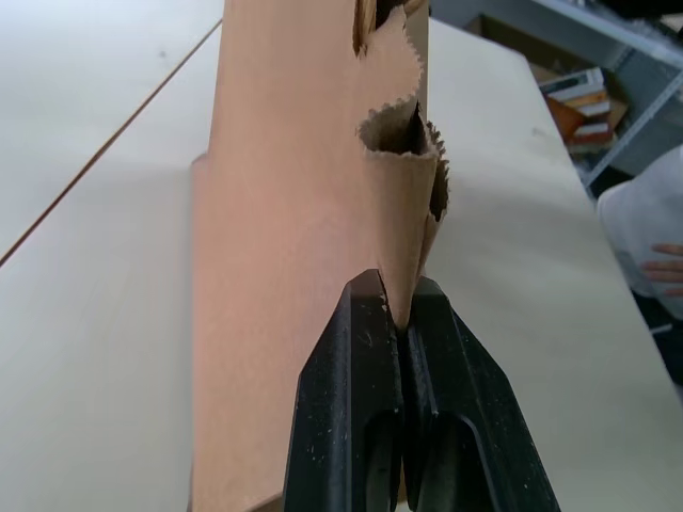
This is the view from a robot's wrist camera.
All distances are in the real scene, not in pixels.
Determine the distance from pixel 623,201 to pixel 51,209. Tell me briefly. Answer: That's roughly 993 millimetres.
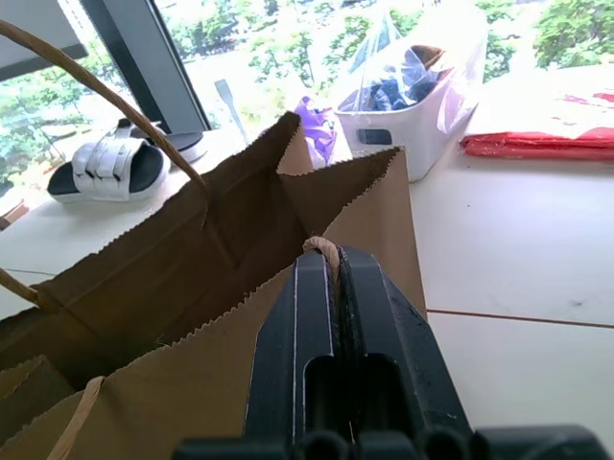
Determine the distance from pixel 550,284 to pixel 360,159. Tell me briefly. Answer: That's roughly 189 millimetres.
